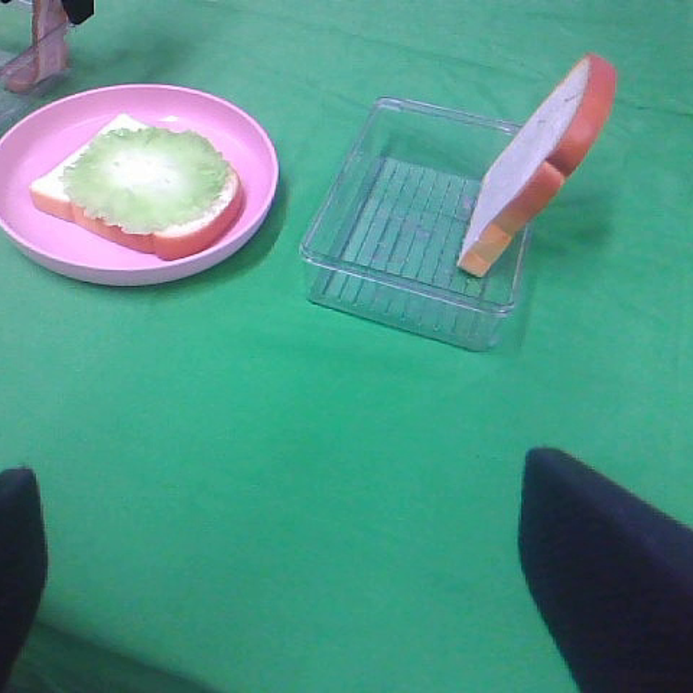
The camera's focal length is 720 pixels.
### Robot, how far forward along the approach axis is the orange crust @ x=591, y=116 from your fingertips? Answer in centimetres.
31.9 centimetres.

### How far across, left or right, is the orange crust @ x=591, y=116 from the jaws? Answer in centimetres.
18.7 centimetres to the right.

